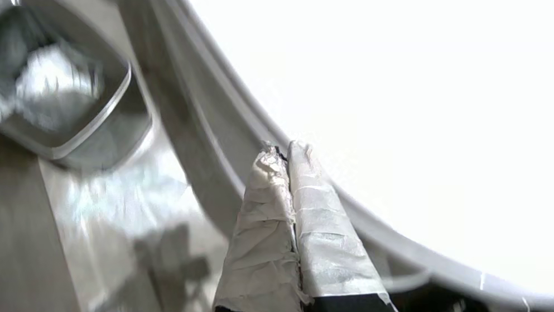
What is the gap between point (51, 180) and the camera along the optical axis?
711 mm

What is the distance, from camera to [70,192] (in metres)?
0.72

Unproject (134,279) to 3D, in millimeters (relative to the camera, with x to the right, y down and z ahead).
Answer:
(-298, 259, 724)

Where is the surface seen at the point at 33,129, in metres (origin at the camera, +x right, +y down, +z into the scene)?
(-0.323, -0.035, 0.460)

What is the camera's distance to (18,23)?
1.634 ft

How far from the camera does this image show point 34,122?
0.47 meters

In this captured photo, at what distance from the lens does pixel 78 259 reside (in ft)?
2.31

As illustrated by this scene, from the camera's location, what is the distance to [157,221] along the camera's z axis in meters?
0.75

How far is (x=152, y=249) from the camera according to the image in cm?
74.2

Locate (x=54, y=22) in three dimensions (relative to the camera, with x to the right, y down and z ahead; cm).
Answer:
(-30.5, -18.2, 48.4)

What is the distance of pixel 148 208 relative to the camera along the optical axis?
0.75 meters

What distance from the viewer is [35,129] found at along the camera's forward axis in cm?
46.2
